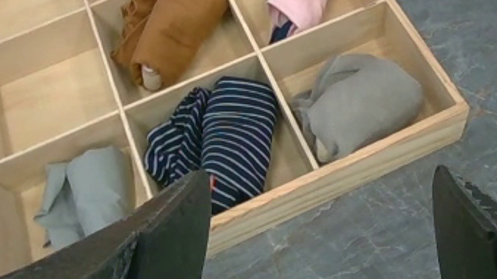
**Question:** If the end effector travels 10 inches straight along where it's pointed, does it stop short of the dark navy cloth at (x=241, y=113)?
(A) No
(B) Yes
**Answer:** A

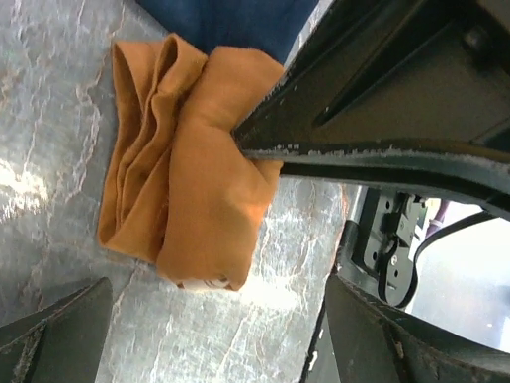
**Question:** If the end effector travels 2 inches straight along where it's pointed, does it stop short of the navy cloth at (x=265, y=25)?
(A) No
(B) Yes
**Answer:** B

